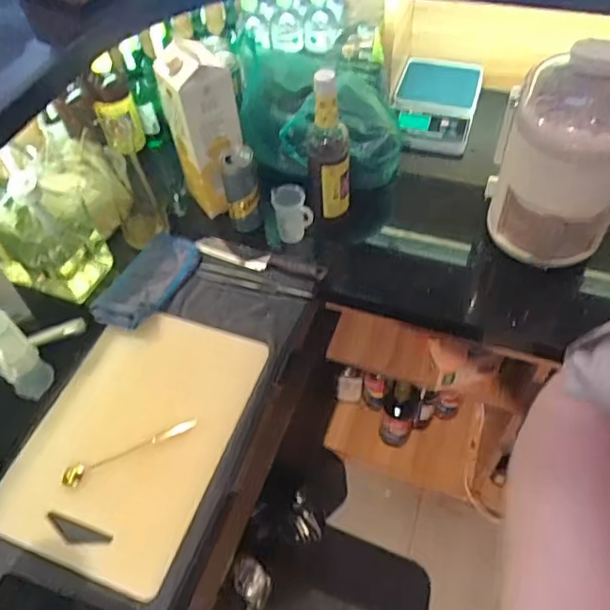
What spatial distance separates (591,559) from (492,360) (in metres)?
0.728

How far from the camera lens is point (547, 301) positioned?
101.6 centimetres

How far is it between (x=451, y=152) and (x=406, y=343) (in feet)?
1.224

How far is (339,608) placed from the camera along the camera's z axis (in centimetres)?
131.8

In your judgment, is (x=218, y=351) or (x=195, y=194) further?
(x=195, y=194)

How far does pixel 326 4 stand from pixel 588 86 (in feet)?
1.771

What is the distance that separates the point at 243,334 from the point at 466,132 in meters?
0.573

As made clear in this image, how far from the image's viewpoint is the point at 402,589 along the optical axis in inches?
53.66

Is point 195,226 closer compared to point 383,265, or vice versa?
point 383,265

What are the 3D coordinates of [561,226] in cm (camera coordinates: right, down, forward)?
(36.6, -11.2, 81.0)

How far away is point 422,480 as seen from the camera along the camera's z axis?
57.98 inches

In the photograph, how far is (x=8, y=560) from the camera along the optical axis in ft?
2.175

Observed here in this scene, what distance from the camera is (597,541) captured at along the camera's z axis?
1.018 ft

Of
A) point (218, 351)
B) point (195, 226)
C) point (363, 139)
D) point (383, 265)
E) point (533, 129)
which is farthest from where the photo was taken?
point (195, 226)

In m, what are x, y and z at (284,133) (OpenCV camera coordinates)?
(-0.034, -0.282, 0.919)

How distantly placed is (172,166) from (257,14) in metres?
0.342

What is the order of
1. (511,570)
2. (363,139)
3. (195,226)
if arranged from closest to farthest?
(511,570), (363,139), (195,226)

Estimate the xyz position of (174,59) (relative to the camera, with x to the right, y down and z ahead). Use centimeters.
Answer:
(-18.6, -35.0, 78.9)

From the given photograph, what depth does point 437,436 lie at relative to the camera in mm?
1465

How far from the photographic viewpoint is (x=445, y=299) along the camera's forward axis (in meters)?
1.051

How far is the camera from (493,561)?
4.591 feet

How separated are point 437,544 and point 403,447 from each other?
0.241m

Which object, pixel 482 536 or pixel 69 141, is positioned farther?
pixel 482 536
